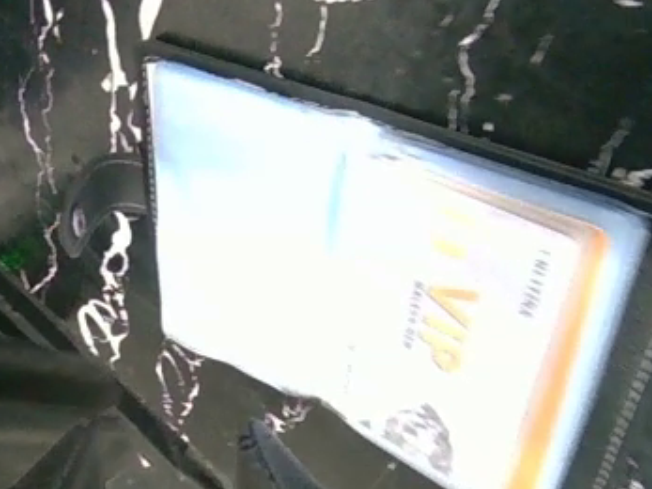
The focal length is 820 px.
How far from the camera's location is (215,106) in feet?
0.734

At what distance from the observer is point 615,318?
0.604ft

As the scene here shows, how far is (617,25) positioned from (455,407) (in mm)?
99

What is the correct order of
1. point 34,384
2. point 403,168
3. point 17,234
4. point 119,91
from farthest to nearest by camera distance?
point 17,234
point 119,91
point 403,168
point 34,384

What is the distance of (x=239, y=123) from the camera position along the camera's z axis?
221mm

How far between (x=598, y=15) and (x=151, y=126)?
0.416ft

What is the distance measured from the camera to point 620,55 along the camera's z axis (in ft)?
0.553

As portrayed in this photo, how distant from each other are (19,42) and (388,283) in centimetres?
16.3

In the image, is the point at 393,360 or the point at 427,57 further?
the point at 393,360

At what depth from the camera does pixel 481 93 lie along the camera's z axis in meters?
0.188

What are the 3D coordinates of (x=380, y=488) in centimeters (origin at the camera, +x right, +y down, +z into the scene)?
(1.7, 8.0, 26.8)

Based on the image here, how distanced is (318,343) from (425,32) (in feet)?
0.307

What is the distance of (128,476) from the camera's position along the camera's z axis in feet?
1.275

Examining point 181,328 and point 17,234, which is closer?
point 181,328

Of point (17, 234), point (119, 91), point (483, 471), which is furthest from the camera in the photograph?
point (17, 234)

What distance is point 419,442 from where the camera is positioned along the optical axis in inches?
9.13

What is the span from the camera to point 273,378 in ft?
0.860

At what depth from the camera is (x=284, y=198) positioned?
224 millimetres

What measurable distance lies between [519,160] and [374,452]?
0.376ft

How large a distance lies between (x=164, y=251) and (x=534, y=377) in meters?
0.121

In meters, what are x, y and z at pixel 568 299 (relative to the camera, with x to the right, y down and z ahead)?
(0.051, 0.012, 0.186)

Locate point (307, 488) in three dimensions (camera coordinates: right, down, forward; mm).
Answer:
(-3, 32, 105)

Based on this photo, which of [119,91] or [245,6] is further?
[119,91]
